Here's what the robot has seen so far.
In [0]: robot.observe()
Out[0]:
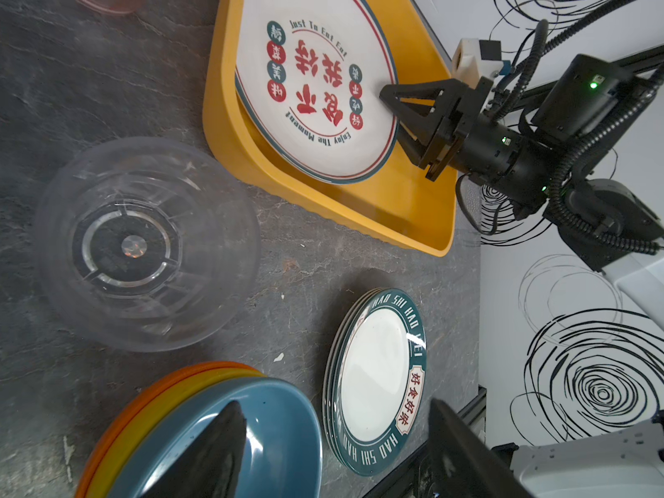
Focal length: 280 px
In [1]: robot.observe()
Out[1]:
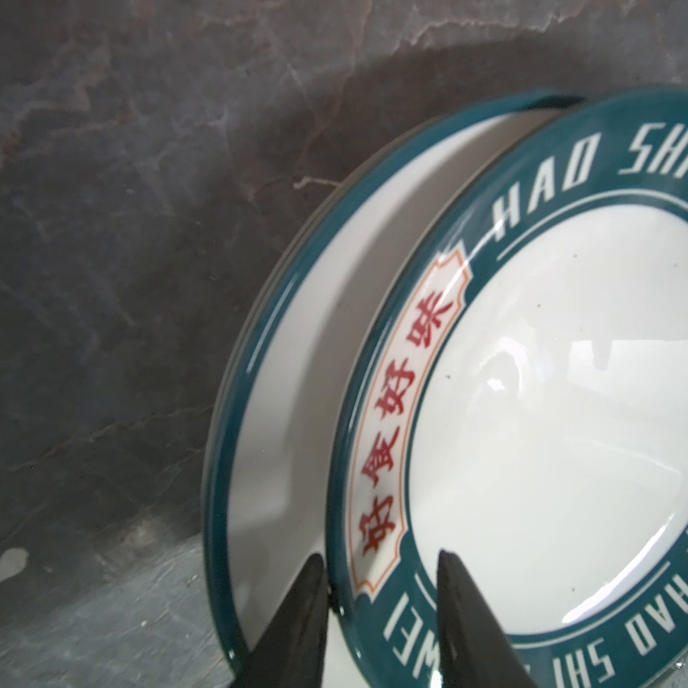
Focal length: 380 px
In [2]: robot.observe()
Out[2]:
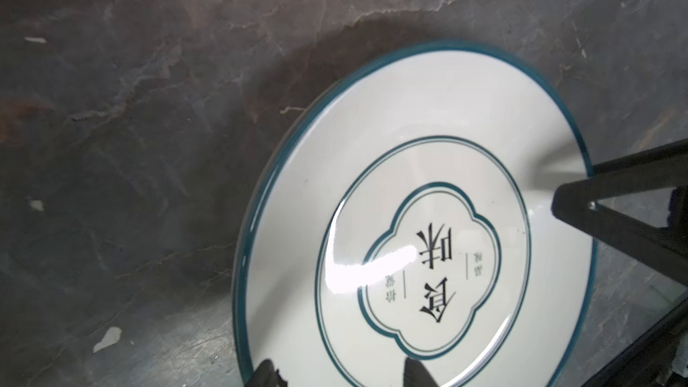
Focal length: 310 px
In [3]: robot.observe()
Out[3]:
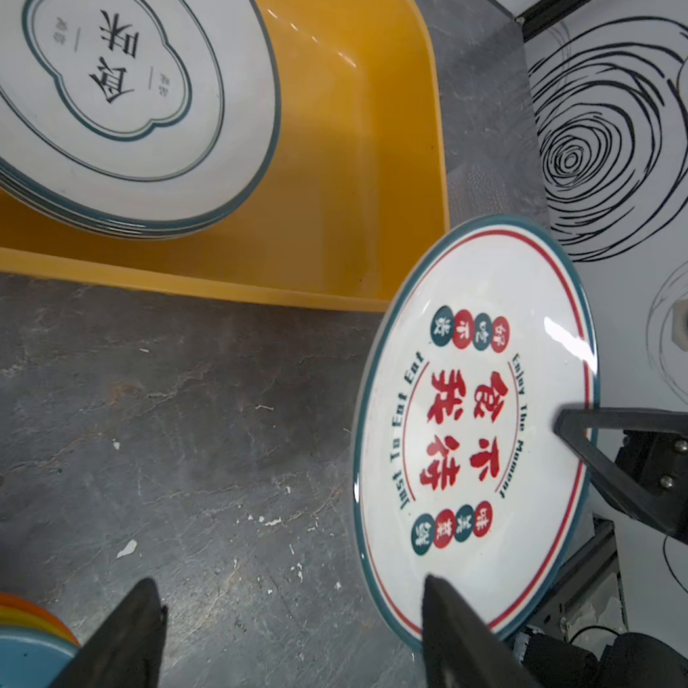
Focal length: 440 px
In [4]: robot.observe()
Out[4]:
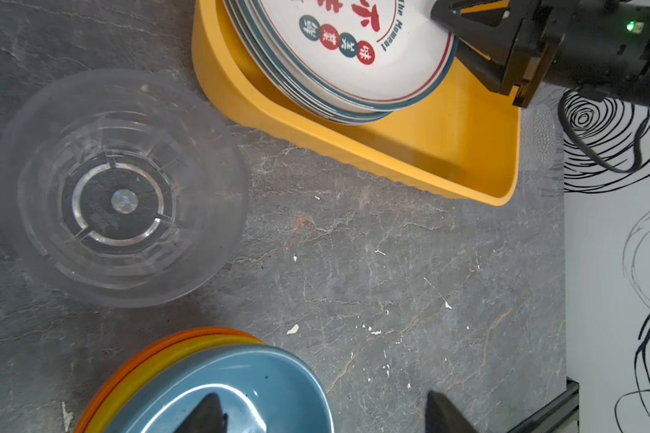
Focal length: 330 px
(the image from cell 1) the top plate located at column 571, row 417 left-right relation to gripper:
right
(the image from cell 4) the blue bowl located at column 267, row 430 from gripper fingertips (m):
0.117
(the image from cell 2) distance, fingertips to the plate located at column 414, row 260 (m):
0.075
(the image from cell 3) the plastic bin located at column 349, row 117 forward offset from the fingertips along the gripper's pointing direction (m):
0.372
